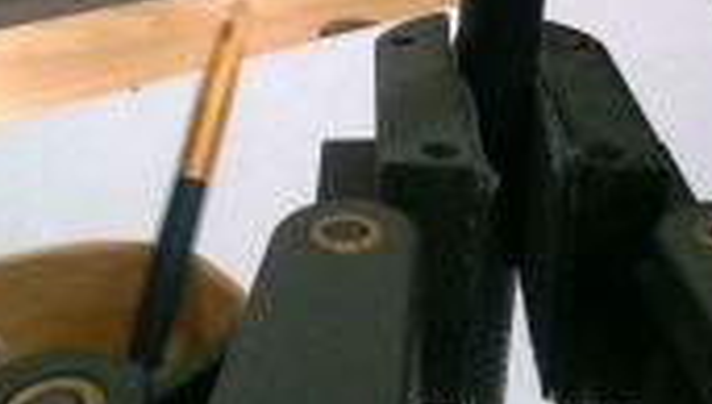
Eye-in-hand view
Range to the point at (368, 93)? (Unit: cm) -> 41cm
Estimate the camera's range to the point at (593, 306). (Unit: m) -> 0.08m
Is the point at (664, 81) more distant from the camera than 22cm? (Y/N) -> Y
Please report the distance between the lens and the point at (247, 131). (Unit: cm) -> 37cm
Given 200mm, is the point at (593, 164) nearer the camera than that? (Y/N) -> Y
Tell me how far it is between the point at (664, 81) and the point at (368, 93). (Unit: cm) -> 17cm
